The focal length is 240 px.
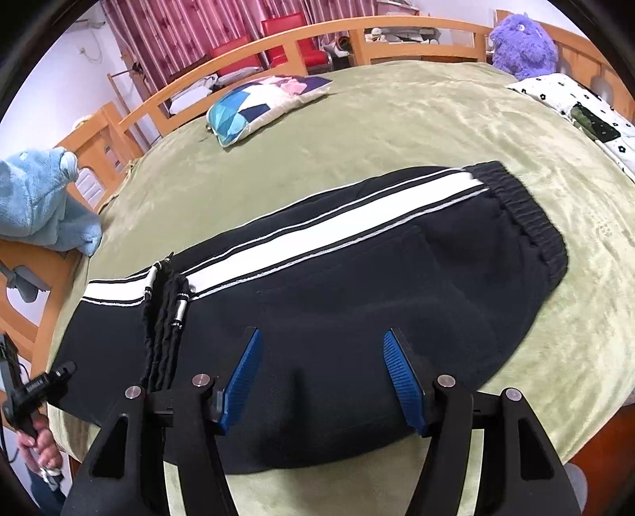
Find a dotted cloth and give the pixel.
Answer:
(575, 107)

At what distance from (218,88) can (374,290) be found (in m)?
1.952

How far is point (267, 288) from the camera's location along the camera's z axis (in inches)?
9.18

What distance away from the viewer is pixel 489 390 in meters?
0.144

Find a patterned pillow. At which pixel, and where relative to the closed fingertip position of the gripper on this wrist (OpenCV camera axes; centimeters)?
(261, 103), offset (-15.4, -46.1, 37.1)

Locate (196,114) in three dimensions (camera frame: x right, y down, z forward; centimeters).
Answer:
(-55.2, -68.7, 81.0)

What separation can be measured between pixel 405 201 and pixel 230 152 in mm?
465

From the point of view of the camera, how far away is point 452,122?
377mm

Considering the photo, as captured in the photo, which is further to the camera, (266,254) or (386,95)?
(386,95)

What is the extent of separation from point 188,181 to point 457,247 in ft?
1.832

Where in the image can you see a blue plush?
(35,202)

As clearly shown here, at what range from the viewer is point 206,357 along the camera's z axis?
0.665ft

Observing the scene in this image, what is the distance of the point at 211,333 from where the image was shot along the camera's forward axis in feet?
0.710

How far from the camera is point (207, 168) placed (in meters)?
0.495

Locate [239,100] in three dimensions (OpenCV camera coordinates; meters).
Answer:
(-0.218, -0.451, 0.506)

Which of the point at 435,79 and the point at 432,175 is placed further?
the point at 435,79

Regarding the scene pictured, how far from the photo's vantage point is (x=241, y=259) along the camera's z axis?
260 mm

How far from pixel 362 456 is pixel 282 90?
73.9 centimetres

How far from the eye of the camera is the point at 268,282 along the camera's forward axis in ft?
0.776

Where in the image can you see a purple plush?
(524, 40)

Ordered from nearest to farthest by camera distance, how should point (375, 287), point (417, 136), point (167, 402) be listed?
1. point (167, 402)
2. point (375, 287)
3. point (417, 136)

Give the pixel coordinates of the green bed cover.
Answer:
(397, 131)
